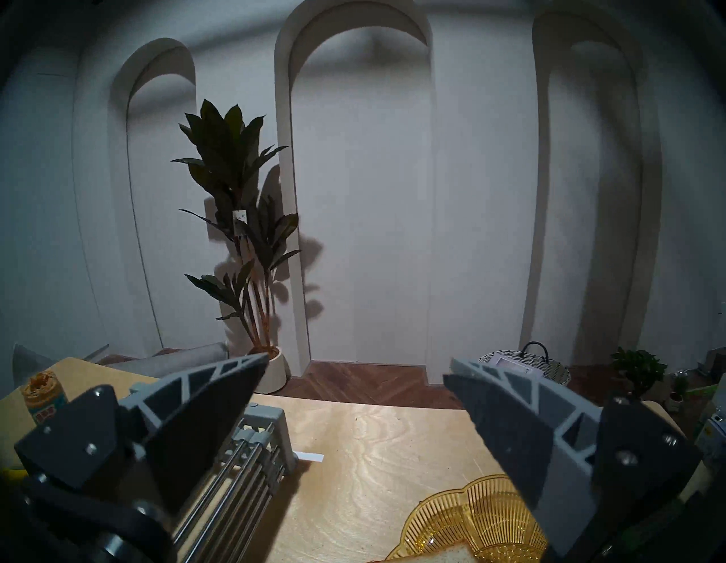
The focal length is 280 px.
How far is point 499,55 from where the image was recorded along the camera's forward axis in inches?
43.57

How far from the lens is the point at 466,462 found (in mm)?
298

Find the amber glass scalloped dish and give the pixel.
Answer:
(472,518)

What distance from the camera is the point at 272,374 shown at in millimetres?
1546

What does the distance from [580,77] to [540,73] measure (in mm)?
250

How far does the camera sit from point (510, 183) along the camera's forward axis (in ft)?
4.14

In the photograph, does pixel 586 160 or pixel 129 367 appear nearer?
pixel 586 160

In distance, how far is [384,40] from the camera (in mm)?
1319

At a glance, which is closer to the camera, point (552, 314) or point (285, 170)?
point (285, 170)

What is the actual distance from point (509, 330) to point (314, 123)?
5.212 feet

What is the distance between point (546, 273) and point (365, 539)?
5.653 feet

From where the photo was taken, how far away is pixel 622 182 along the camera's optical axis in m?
1.31

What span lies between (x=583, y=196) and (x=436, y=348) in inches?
47.42

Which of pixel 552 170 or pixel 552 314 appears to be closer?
pixel 552 170

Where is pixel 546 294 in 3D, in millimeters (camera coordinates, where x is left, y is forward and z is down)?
(-1118, 1556, 76)

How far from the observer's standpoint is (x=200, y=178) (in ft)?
3.98

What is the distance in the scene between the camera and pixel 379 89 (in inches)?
54.98

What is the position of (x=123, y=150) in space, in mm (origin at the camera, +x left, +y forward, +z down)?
(1677, 1645, -933)
